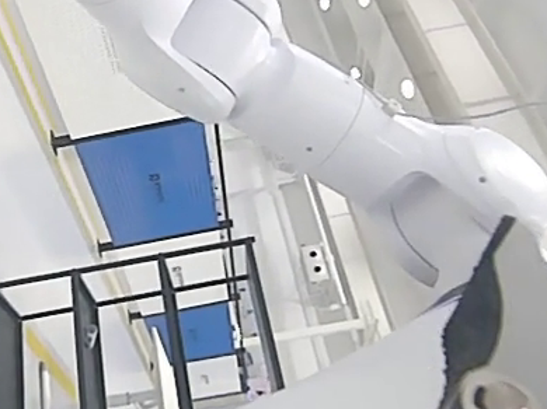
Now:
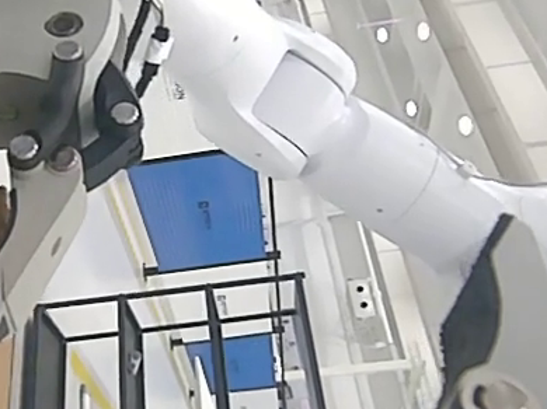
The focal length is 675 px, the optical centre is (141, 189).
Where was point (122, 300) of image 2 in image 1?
[75, 275]
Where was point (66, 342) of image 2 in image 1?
[22, 320]
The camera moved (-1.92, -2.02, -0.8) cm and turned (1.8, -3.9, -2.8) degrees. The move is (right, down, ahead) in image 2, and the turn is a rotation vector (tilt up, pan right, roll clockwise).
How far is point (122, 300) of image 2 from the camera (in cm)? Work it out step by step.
Match in image 1: (75, 275)
Lens distortion: small
With the camera's turn undone = (75, 275) rotated by (-1.8, 3.9, 2.8) degrees = (116, 294)
Parallax in x = 116 − 122 = -6 px, too small to triangulate
Depth by eye ≈ 265.4 cm
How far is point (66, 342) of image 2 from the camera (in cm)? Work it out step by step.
Match in image 1: (22, 320)
Lens distortion: small
With the camera's turn undone = (22, 320) rotated by (-1.8, 3.9, 2.8) degrees = (62, 336)
Parallax in y = 336 − 342 = -6 px, too small to triangulate
Depth by eye ≈ 288.3 cm
